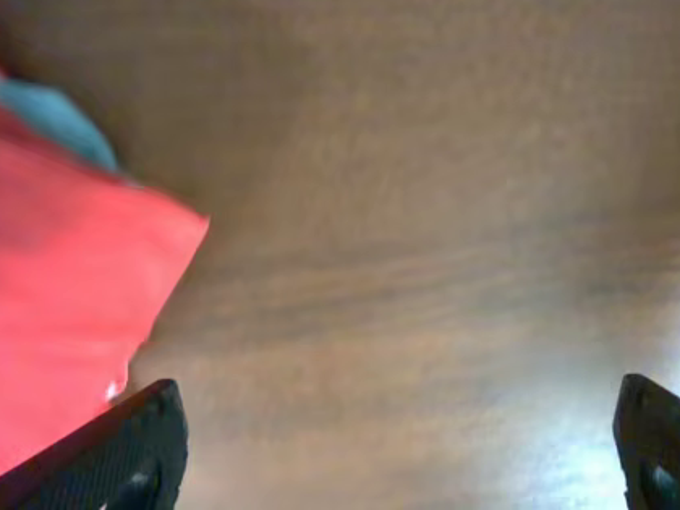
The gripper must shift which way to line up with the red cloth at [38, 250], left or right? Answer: left
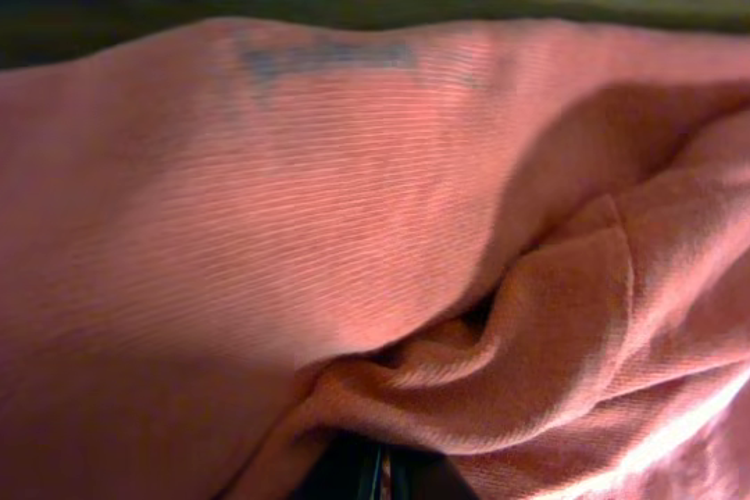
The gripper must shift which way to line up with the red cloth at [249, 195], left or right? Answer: left
